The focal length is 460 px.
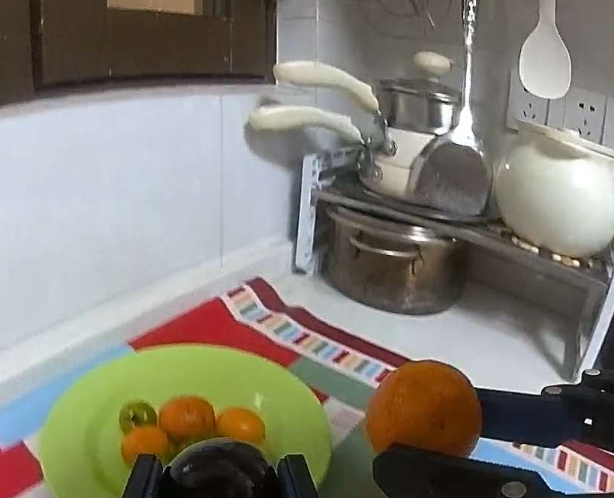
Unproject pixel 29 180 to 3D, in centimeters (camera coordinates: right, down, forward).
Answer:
(-20.7, -6.3, 30.7)

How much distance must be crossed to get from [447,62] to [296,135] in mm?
221

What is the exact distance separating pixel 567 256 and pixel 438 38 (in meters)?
0.317

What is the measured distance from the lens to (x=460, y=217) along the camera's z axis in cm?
51.0

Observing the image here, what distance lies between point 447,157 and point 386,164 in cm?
7.7

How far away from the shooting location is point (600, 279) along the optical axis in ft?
1.390

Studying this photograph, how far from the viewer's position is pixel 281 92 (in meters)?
0.563

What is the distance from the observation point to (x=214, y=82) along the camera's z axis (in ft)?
1.761

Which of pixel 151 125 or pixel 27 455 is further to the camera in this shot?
pixel 151 125

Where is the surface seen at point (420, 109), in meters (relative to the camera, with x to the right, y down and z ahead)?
(0.138, -0.169, 0.522)

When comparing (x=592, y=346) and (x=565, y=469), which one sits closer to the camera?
(x=565, y=469)

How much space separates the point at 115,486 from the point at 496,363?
41.3 centimetres

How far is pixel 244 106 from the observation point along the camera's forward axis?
49.9 cm

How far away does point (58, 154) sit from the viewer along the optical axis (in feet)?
1.061

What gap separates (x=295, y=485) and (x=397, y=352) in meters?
0.400

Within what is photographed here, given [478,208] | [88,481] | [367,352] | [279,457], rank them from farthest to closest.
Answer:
[478,208]
[367,352]
[279,457]
[88,481]

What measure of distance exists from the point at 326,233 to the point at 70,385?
0.389 meters

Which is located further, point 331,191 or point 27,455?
point 331,191

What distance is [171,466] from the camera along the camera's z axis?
0.100m

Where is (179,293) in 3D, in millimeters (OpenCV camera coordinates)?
(-132, 45, 462)

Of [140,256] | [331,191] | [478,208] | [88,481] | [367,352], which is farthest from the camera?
[331,191]

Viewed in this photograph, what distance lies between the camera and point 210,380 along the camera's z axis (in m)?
0.381

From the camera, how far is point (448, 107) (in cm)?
50.9
